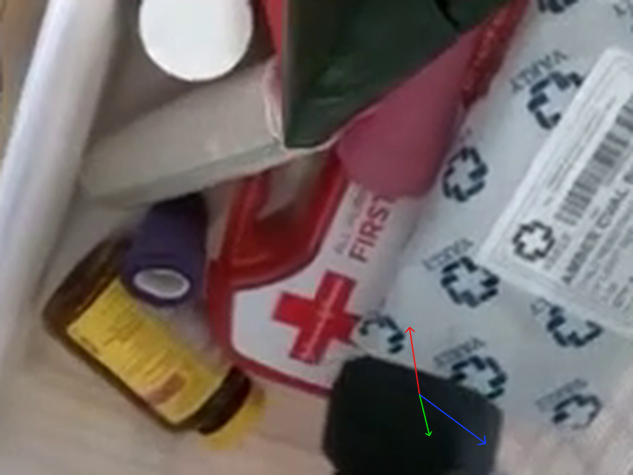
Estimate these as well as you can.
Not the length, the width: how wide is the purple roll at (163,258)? 3.9cm
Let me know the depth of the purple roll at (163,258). 46.7cm
